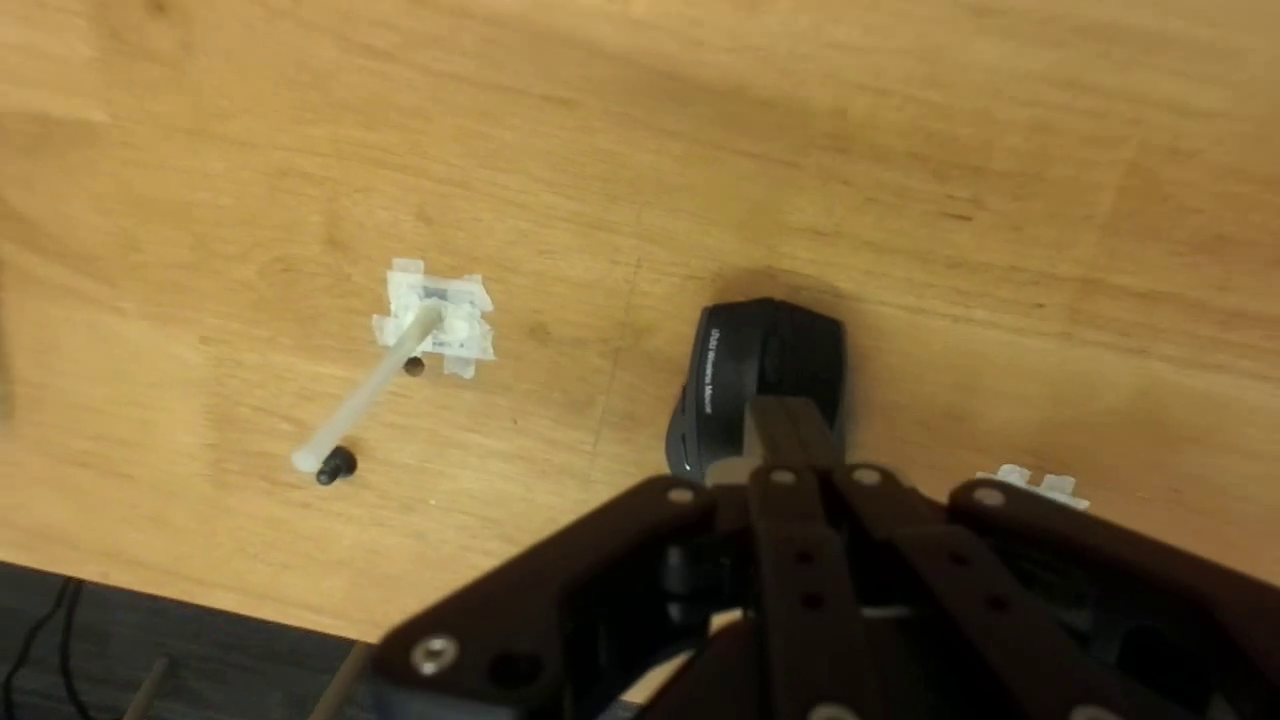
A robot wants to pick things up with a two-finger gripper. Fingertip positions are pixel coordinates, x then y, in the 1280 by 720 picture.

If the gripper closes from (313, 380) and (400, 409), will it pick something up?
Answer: Yes

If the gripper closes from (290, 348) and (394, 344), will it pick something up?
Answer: No

